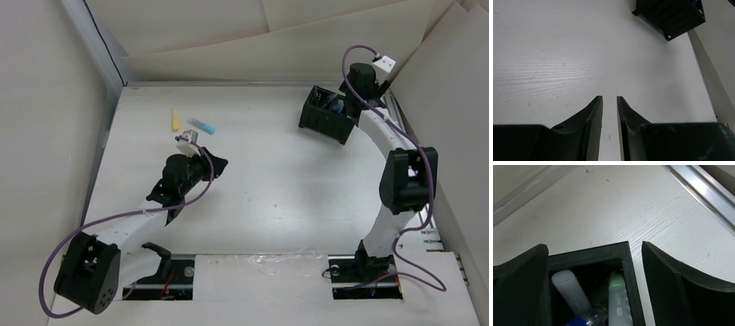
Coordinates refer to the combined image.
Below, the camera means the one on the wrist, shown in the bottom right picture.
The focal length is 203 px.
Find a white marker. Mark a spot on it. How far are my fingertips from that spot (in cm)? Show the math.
Where the fingertips would meet: pixel (594, 247), depth ~ 14.9 cm
White marker: pixel (567, 289), depth ~ 20.8 cm
Ahead = object depth - fingertip depth = 20.8 - 14.9 = 5.9 cm
Right of the fingertips ~ -3.0 cm
Down from the fingertips ~ 5.1 cm
Distance = sqrt(ahead**2 + right**2 + down**2) = sqrt(5.9**2 + (-3.0)**2 + 5.1**2) = 8.4 cm
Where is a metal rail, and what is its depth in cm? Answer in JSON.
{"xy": [703, 189], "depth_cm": 35.8}
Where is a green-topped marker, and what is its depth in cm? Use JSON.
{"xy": [620, 312], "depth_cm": 19.1}
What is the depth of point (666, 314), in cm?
9.5
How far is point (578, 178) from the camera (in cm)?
38.8
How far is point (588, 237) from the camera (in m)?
0.347
